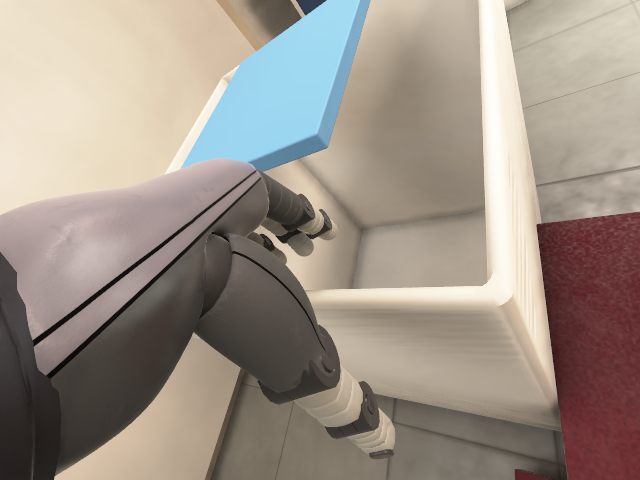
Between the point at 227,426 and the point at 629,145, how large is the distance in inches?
51.48

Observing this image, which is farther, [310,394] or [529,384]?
[529,384]

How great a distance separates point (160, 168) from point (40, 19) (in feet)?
1.247

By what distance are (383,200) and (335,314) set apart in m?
0.723

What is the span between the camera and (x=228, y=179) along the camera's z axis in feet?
0.321

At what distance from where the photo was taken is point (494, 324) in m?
0.146

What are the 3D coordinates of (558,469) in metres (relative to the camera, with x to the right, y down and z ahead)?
(0.401, 0.385, 0.515)

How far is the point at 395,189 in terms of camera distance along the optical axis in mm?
825

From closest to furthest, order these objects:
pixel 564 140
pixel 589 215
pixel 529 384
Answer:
pixel 529 384
pixel 589 215
pixel 564 140

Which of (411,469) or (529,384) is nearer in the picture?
(529,384)

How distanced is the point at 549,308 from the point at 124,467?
0.913 metres

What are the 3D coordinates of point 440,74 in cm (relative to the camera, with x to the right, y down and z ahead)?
(21.0, -28.9, 53.5)

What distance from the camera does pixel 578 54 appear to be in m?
0.907

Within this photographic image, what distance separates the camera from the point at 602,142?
74.1cm

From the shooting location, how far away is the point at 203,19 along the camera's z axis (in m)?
1.029

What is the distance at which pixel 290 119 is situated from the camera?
288 mm

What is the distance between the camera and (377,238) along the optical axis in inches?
38.70

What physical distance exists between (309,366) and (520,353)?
152mm

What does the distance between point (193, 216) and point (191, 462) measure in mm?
1018

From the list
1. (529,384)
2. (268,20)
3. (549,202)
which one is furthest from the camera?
(268,20)

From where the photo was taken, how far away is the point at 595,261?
36.4cm

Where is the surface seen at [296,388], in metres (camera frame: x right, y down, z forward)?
(-0.007, 0.045, 0.094)

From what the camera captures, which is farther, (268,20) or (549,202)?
(268,20)
